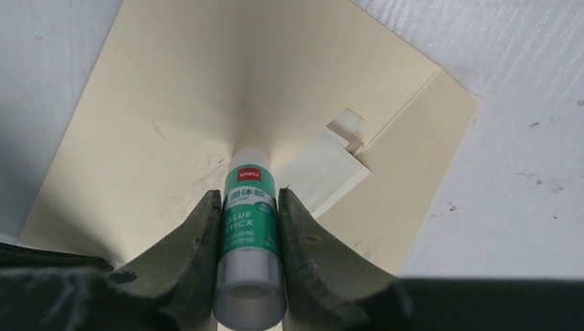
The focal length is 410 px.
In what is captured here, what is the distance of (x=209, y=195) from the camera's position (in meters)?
0.131

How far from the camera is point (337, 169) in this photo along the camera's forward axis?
17.8cm

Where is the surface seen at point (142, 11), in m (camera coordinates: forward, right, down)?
(0.142, -0.055, -0.057)

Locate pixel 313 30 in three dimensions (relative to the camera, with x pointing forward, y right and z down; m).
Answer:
(0.147, 0.007, -0.049)

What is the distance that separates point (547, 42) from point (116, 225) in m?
0.199

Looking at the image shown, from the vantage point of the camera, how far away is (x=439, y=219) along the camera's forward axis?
0.633 feet

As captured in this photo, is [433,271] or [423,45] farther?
[433,271]

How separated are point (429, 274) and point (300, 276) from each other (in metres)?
0.149

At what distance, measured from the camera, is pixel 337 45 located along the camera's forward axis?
150mm

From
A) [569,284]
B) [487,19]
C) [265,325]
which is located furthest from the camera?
[487,19]

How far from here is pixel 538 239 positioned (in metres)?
0.201

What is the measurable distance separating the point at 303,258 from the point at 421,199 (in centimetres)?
11.6

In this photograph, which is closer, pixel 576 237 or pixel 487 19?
pixel 487 19

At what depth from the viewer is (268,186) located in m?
0.147

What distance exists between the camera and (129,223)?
19.5 cm

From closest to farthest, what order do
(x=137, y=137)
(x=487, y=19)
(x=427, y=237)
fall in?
1. (x=487, y=19)
2. (x=137, y=137)
3. (x=427, y=237)

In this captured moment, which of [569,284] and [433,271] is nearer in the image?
[569,284]

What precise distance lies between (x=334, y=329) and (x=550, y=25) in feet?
0.485

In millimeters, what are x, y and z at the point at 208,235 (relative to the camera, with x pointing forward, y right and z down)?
(98, -21, 17)

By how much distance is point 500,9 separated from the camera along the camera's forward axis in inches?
5.73

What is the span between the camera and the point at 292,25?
0.479ft

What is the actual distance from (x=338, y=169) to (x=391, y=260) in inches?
2.36

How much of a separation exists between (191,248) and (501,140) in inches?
5.49
